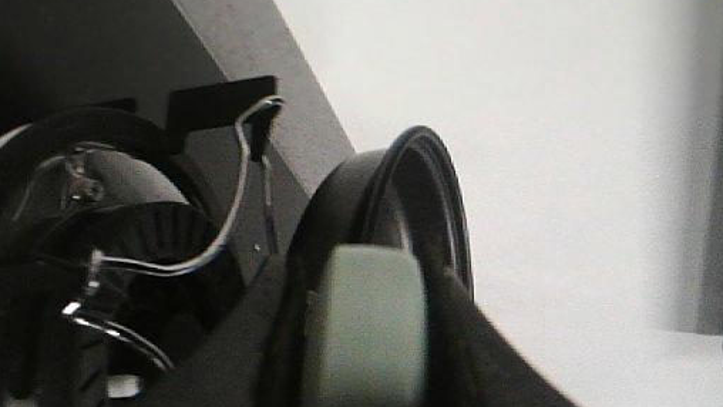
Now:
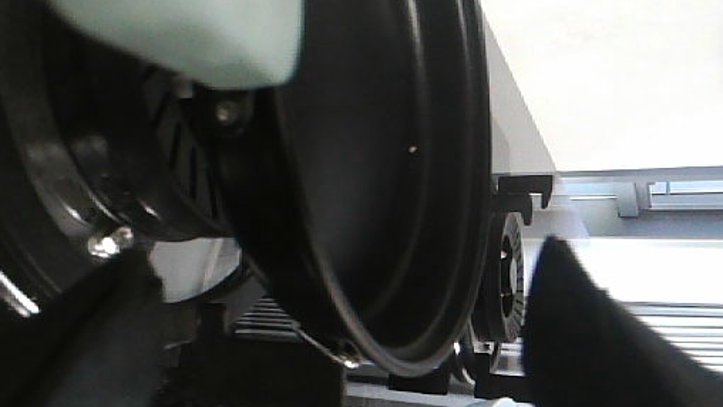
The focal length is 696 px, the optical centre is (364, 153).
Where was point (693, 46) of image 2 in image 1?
[616, 317]
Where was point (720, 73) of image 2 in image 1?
[644, 344]
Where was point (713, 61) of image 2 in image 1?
[636, 333]
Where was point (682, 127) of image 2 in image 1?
[617, 394]
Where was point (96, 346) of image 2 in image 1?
on the gripper
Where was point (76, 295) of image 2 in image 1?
on the gripper
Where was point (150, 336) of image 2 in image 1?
on the gripper
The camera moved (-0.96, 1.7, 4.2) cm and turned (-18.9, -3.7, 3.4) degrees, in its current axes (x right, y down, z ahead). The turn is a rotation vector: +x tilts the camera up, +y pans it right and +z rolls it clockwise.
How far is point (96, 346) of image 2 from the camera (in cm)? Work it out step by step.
In image 1: it moves with the camera, so can't triangulate
Depth ~ 8.3 cm
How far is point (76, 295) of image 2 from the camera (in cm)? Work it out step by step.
In image 1: it moves with the camera, so can't triangulate
Depth ~ 8.9 cm
